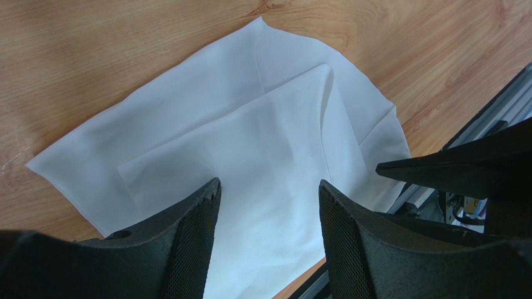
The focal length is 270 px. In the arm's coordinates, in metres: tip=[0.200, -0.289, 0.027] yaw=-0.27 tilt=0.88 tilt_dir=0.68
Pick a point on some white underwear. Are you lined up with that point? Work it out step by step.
White underwear: pixel (269, 137)
Spot straight below the gripper: (249, 177)
Gap right in the image ~ 0.014 m
Gap up in the image ~ 0.024 m
Image right, in the arm's axes = (cos(yaw), sin(yaw)) = (cos(-0.27), sin(-0.27)) = (0.964, -0.267)
Image up, in the arm's axes = (-sin(yaw), cos(yaw)) = (0.267, 0.964)
Move = gap right * image right + gap up * image up = 0.014 * (0.964, -0.267) + 0.024 * (0.267, 0.964) = (0.020, 0.019) m
Target = tip + move = (0.200, -0.289) + (0.020, 0.019) = (0.220, -0.270) m
Length of the move = sqrt(0.020**2 + 0.019**2) = 0.028 m
Lined up (within 0.02 m)? 0.028 >= 0.02, so no
